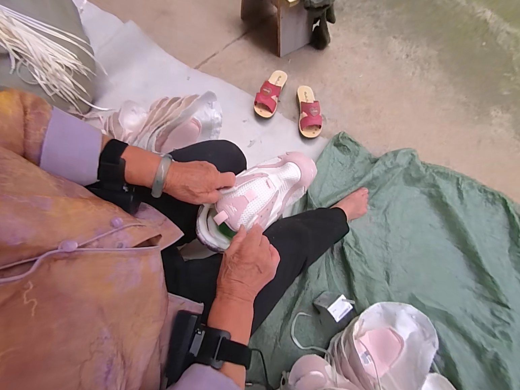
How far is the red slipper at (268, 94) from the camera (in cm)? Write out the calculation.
Edges: (277, 70), (260, 116)
Physical size across the view ≈ 19.3 cm
Size in pixels = √((277 - 260)² + (116 - 70)²) = 49 px
Focal length ≈ 230 px
Depth = focal length × physical size / size in pixels = 230 × 19.3 / 49 = 90.6 cm
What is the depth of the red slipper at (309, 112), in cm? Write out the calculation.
Edges: (308, 86), (311, 138)
Physical size across the view ≈ 20.1 cm
Size in pixels = √((311 - 308)² + (138 - 86)²) = 52 px
Depth = focal length × physical size / size in pixels = 230 × 20.1 / 52 = 88.9 cm
